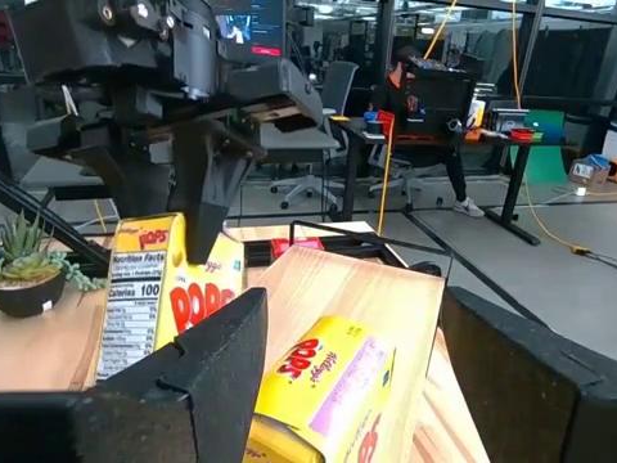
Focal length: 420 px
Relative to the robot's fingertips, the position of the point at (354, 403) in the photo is lower.
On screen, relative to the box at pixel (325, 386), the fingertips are higher.
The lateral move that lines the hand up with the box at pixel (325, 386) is 0.9 cm to the left.
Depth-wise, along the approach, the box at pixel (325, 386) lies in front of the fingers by 2.6 cm.
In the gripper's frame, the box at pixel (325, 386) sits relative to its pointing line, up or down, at 4.9 cm down.
